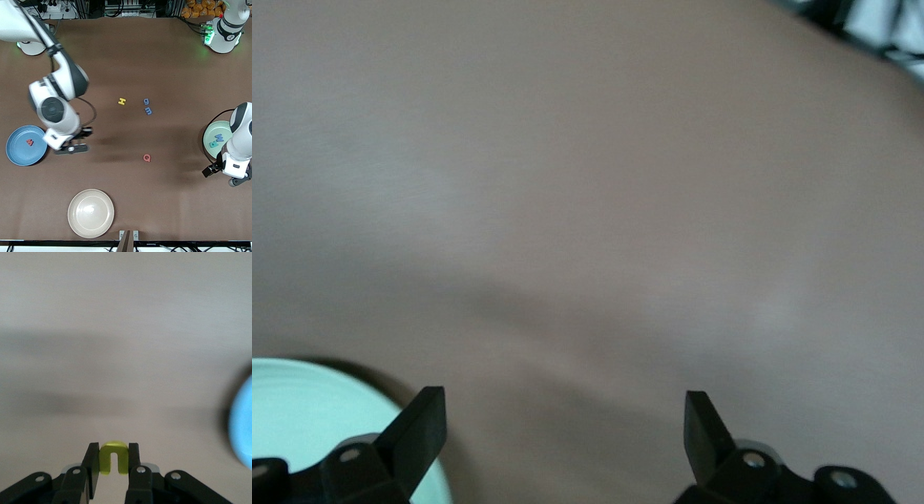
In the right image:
**Question:** How far do I shift left or right to line up with the mint plate at (305, 410)? Answer in a sentence.
**Answer:** Lining my fingers up with the mint plate at (305, 410) takes a sideways move of 0.156 m to the left.

**Question:** Question for the scene: gripper goes 0.05 m ahead in its facing direction — is the mint plate at (305, 410) still beyond it? Answer yes or no.
**Answer:** yes

**Question:** wrist view, how much up or down to line the jaws with the mint plate at (305, 410)? Answer in a sentence.
**Answer:** To line the gripper up with the mint plate at (305, 410) in its own frame, it must move 0.033 m down.

